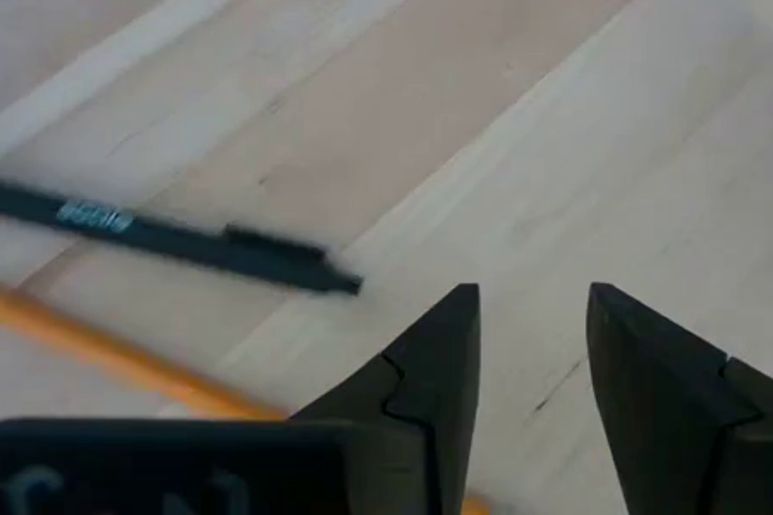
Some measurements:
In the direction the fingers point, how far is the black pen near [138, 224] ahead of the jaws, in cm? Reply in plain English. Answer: The forward offset of the black pen near [138, 224] from the gripper's fingertips along the gripper's axis is 4.2 cm.
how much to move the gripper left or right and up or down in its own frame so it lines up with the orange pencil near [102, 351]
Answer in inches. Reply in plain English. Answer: To center the orange pencil near [102, 351] on the tool axis, the gripper moves 4.2 in left and 1.2 in down.
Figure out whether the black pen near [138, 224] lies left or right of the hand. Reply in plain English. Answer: Compared with the jaws, the black pen near [138, 224] is off to the left.
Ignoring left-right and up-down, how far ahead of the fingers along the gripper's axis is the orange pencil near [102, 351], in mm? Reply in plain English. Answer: The forward offset of the orange pencil near [102, 351] from the gripper's fingertips along the gripper's axis is 28 mm.
